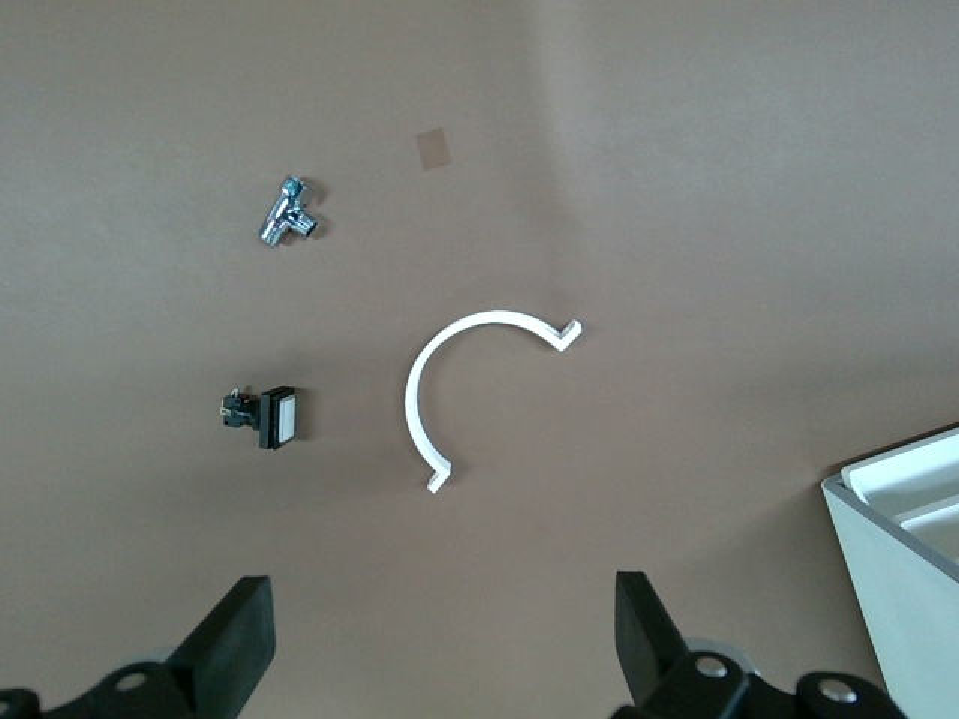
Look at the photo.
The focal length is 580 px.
Question: Need the left-right offset of the white curved strip wrt the fingertips. No need to be exact.
Answer: Right by 0.08 m

Question: From the wrist camera's point of view, how high or low is the white curved strip relative to the gripper's aim? No need to be exact.
Answer: Up by 0.05 m

